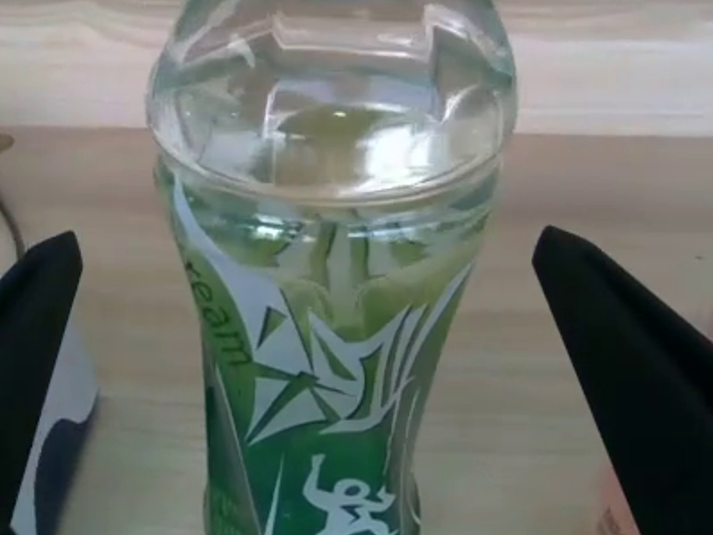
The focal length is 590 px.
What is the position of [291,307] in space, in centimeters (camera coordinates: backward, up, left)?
(-10.0, -0.7, 1.1)

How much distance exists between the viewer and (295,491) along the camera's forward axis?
0.455 ft

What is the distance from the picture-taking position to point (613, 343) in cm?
10.2

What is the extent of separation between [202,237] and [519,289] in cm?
25.7

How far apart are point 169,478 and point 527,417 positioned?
0.494ft

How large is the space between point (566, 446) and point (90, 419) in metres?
0.200

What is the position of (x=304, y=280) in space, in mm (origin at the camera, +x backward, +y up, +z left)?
(-96, -2, 9)

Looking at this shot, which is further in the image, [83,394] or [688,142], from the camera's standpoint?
[688,142]

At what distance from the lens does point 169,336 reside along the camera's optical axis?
284mm

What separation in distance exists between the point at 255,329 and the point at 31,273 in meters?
0.040

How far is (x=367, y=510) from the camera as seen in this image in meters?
0.148

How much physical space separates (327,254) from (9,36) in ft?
1.520

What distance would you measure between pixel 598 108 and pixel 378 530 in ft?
1.331

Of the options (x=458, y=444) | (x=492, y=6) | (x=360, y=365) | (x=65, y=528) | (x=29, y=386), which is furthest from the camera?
(x=492, y=6)

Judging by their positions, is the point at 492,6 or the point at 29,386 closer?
the point at 29,386

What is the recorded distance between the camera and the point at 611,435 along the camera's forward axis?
103 millimetres

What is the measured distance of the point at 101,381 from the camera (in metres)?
0.260

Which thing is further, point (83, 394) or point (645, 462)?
point (83, 394)

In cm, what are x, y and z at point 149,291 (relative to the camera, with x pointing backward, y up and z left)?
(-31.1, -1.3, 11.4)

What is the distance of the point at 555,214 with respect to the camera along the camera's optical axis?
0.387 m

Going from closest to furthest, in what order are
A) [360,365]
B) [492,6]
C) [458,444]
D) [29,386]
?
1. [29,386]
2. [360,365]
3. [458,444]
4. [492,6]

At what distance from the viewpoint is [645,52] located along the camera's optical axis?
450 mm

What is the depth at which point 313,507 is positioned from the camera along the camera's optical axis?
5.63 inches
